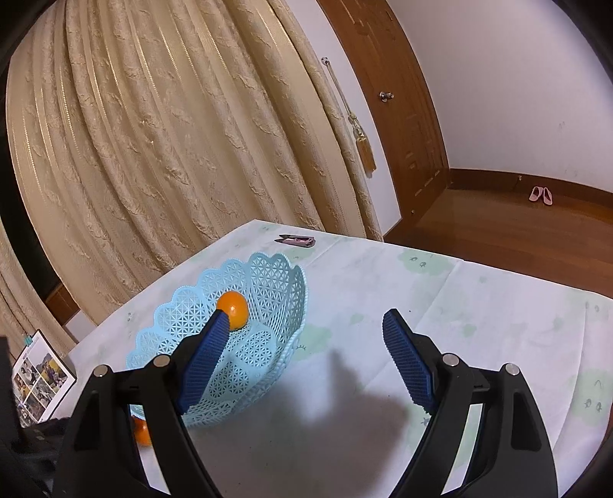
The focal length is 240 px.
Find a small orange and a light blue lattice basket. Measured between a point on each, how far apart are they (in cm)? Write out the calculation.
Small orange: at (230, 301), depth: about 24.1 cm
Light blue lattice basket: at (258, 351), depth: about 20.9 cm
Gap across the image: about 5.5 cm
Depth gap = 24.1 - 20.9 = 3.2 cm
Total distance = sqrt(gap across the image^2 + depth gap^2) = sqrt(5.5^2 + 3.2^2) = 6.4 cm
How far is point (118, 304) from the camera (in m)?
0.583
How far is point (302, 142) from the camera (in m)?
0.813
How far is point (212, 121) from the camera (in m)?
0.649
